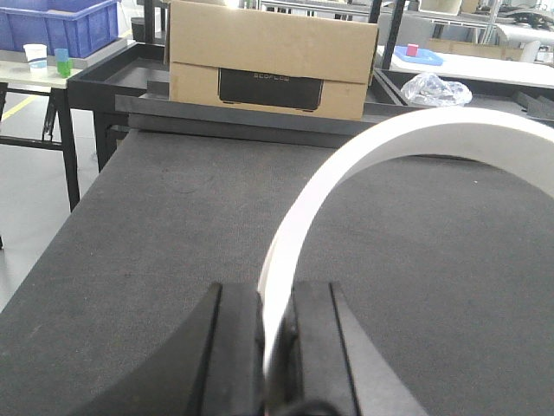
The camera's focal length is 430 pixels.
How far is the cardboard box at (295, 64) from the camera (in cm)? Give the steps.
True size ≈ 46.1 cm
Edges: (170, 50), (370, 73)
Apparent size = √((370 - 170)² + (73 - 50)²) = 201 px
Distance from the camera = focal length × true size / apparent size = 430 × 46.1 / 201 = 98.6 cm
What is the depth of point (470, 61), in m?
2.522
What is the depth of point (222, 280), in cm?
61.0
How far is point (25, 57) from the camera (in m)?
1.526
